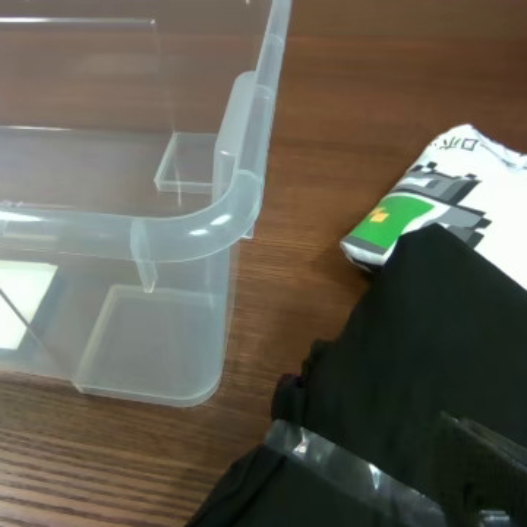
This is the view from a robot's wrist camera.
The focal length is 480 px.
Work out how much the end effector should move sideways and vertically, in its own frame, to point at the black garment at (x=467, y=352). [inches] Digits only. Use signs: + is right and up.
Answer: [3.9, -1.5]
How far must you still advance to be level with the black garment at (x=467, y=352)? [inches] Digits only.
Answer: 3.2
